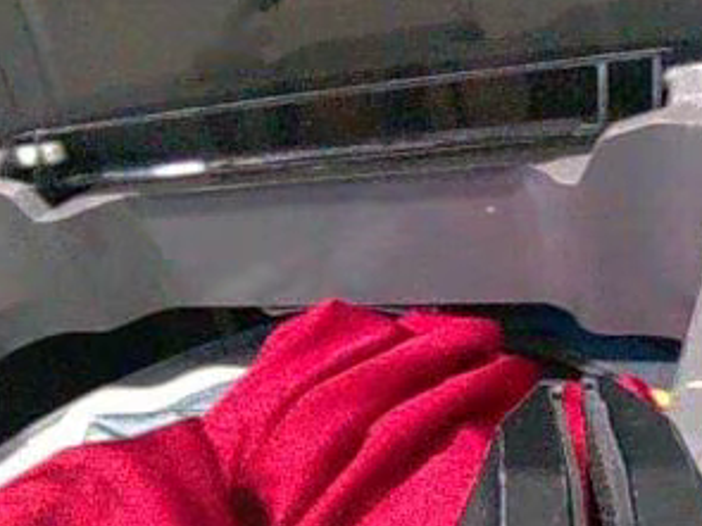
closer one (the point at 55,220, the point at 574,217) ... point at 574,217
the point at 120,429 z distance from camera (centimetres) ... 52.9
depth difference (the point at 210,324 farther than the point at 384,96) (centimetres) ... 12.9
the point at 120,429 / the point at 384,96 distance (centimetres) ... 24.1
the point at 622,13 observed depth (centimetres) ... 35.3
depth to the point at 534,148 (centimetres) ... 37.8
